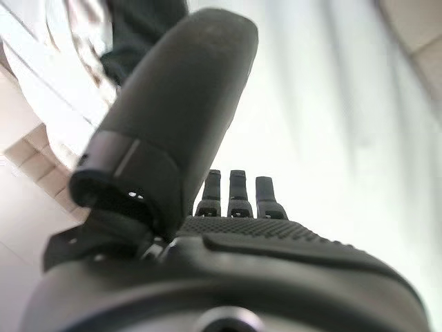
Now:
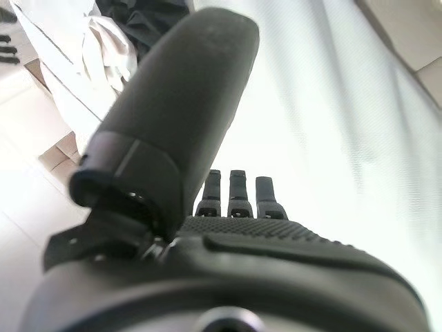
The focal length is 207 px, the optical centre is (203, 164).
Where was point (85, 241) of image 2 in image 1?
on the gripper
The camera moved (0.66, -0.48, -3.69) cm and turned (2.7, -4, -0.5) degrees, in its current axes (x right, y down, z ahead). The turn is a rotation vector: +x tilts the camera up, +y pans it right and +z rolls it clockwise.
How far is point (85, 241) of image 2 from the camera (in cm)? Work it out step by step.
Same point in image 1: it moves with the camera, so can't triangulate
Depth ≈ 5.1 cm
